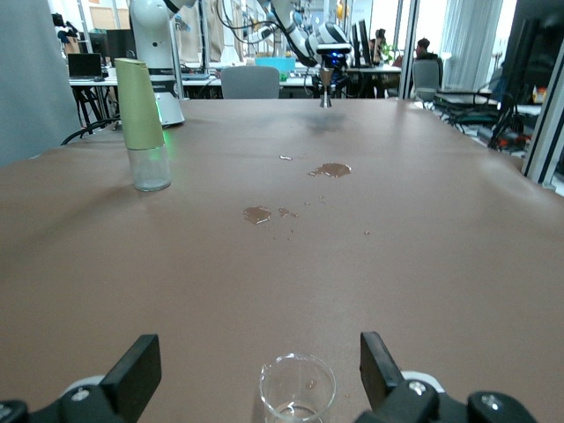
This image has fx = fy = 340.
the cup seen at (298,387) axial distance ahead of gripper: 0.106 meters.
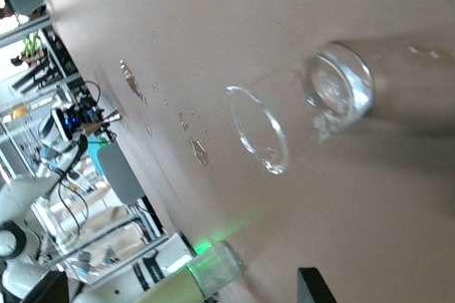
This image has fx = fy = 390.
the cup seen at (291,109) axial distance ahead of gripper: 0.024 meters.
